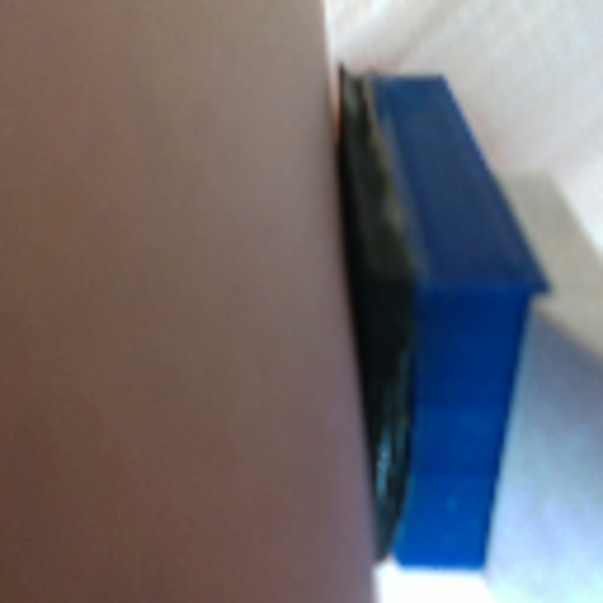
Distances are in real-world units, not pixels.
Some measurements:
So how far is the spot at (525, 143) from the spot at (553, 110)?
0.012 meters
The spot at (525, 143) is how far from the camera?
0.218 meters
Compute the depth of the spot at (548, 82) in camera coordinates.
0.208 meters
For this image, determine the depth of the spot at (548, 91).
0.209 meters
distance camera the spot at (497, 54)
0.202 meters
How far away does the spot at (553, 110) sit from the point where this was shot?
0.213 meters
